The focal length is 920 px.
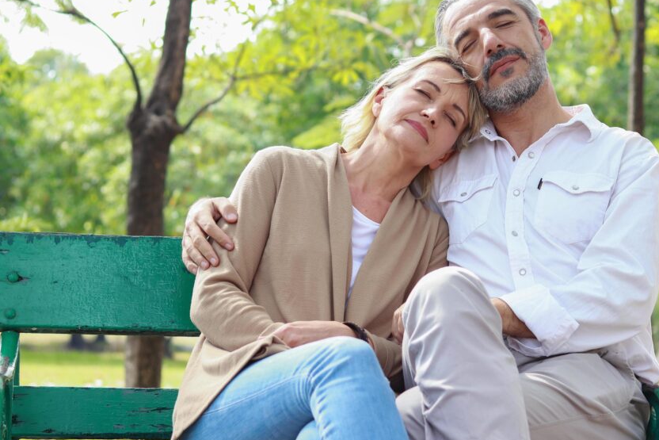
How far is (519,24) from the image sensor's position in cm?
358

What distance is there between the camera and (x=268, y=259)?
306cm

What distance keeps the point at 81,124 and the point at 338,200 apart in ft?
72.0

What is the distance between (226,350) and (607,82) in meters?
17.5

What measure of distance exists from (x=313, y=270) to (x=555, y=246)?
0.86 meters

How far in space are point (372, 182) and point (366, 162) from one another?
0.27ft

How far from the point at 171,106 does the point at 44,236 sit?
2405 mm

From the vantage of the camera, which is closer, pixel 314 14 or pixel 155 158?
pixel 155 158

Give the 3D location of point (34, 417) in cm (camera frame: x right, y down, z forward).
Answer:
(-104, 70, 329)

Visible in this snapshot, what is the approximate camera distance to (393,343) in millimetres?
3040

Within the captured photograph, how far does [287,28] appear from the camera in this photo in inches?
282

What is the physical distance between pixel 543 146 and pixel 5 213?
80.4 ft

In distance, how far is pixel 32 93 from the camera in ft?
82.7

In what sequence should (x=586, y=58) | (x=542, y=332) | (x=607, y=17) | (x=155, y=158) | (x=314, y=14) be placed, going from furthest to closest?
1. (x=586, y=58)
2. (x=607, y=17)
3. (x=314, y=14)
4. (x=155, y=158)
5. (x=542, y=332)

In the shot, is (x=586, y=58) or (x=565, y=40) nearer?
(x=565, y=40)

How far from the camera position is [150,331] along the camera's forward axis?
11.2 ft

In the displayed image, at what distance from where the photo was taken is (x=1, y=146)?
83.9 ft

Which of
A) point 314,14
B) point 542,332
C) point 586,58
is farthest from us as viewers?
point 586,58

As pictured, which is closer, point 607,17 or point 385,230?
point 385,230

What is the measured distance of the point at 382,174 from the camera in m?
3.38

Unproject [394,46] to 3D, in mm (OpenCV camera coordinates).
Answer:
(669, -1797, 9567)

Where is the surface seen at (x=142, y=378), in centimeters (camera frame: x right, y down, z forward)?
(-118, 100, 584)

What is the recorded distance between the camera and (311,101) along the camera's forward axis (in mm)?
19631
